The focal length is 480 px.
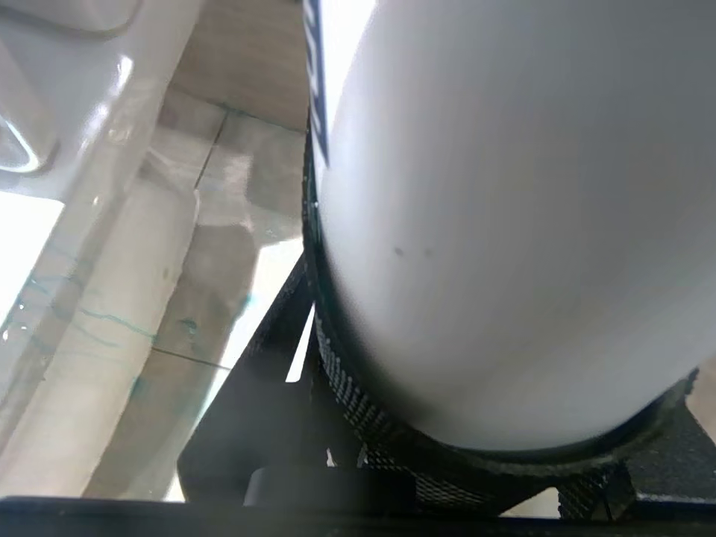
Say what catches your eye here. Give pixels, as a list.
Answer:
- white cleaner bottle [547,224]

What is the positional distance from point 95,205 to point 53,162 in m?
0.030

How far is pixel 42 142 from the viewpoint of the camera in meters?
0.226

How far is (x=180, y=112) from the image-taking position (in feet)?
2.527

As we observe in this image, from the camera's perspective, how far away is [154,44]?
11.19 inches

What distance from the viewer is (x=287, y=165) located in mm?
782

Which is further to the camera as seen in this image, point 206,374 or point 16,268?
point 206,374

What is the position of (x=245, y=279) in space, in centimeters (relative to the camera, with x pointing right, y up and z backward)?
(-15.9, -1.5, -70.1)

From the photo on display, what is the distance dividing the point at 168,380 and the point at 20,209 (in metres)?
0.431

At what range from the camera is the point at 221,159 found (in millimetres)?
761

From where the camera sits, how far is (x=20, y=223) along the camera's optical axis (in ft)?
0.759

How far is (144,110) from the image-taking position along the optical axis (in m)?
0.296

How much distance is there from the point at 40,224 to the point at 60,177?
0.97 inches

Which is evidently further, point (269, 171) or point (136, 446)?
point (269, 171)

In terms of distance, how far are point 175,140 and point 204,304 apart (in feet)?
0.875

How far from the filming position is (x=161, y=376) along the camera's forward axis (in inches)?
24.50

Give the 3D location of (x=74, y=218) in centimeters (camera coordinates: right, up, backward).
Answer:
(-14.1, 2.5, -25.0)

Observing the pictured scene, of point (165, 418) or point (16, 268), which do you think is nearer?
point (16, 268)
